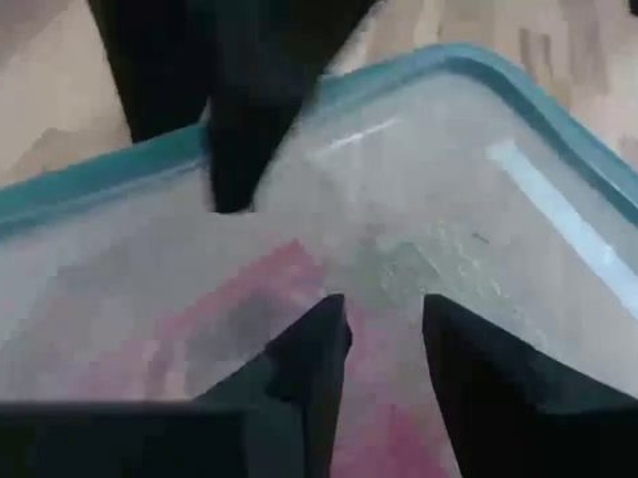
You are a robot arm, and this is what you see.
In this image, the depth of the surface at x=533, y=29 is roughly 0.223 metres.
The actual distance between the surface at x=533, y=29 and the surface at x=468, y=77 is close to 0.050 metres.
The depth of the surface at x=113, y=153 is 0.166 metres.
The camera sees the surface at x=358, y=185 at a depth of 0.173 metres.
Between the surface at x=598, y=276 and the surface at x=266, y=360, the lens is nearest to the surface at x=266, y=360.
The depth of the surface at x=468, y=77 exceeds that of the surface at x=89, y=159 by 0.050 metres.
Between the surface at x=598, y=276 and the surface at x=113, y=153, the distance is 0.198 metres.
The surface at x=358, y=185 and the surface at x=266, y=360 sit about 0.114 metres from each other.
